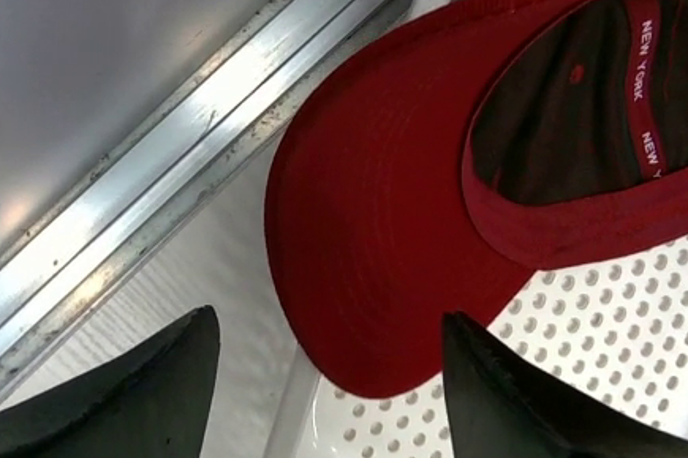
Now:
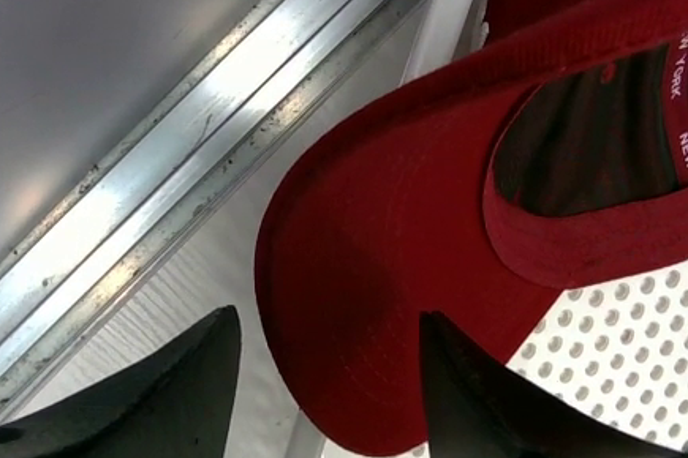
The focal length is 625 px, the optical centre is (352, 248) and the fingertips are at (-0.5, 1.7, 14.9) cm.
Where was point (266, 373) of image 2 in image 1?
[262, 345]
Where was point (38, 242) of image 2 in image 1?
[50, 224]
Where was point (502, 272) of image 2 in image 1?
[479, 243]
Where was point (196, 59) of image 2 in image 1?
[203, 59]
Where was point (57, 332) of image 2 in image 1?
[66, 305]
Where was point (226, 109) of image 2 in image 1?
[228, 106]
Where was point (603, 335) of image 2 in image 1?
[574, 318]
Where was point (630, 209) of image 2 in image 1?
[598, 200]
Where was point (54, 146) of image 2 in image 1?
[61, 141]
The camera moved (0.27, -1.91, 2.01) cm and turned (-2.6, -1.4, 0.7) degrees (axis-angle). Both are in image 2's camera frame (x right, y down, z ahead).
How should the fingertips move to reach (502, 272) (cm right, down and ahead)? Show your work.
Same point in image 1: (479, 243)
Lens distortion: small
Corrected for the turn = (479, 243) rotated by (2.6, 1.4, -0.7) degrees = (495, 213)
Parallax in y = 213 − 272 = -59 px
Pixels from centre = 213 − 248 = -35 px
Depth = (focal length × move down − pixels from centre × move ahead) ÷ parallax = (625 × (-1.91) − (-35) × 2.01) ÷ (-59) = (-1193.75 − (-70.35)) ÷ (-59) = -1123.4 ÷ (-59) = 19.0 cm
Right of the camera = (x − centre x) × depth ÷ focal length = (502 − 352) × 19.0 ÷ 625 = 4.6 cm
Down from the camera = (y − centre y) × depth ÷ focal length = (272 − 248) × 19.0 ÷ 625 = 0.7 cm
Offset = (right, down, depth) − fingertips = (4.6, 0.7, 19.0) − (-0.5, 1.7, 14.9) = (5.1, -1.0, 4.1) cm
Would the fingertips close on that exact spot? no
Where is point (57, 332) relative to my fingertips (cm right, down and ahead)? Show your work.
Same point in image 1: (66, 305)
Lens distortion: small
Corrected for the turn = (66, 305) rotated by (2.6, 1.4, -0.7) degrees = (86, 279)
Parallax in y = 279 − 332 = -53 px
Pixels from centre = 279 − 248 = 31 px
Depth = (focal length × move down − pixels from centre × move ahead) ÷ parallax = (625 × (-1.91) − 31 × 2.01) ÷ (-53) = (-1193.75 − 62.31) ÷ (-53) = -1256.06 ÷ (-53) = 23.7 cm
Right of the camera = (x − centre x) × depth ÷ focal length = (57 − 352) × 23.7 ÷ 625 = -11.2 cm
Down from the camera = (y − centre y) × depth ÷ focal length = (332 − 248) × 23.7 ÷ 625 = 3.2 cm
Offset = (right, down, depth) − fingertips = (-11.2, 3.2, 23.7) − (-0.5, 1.7, 14.9) = (-10.7, 1.5, 8.8) cm
Would the fingertips close on that exact spot? no
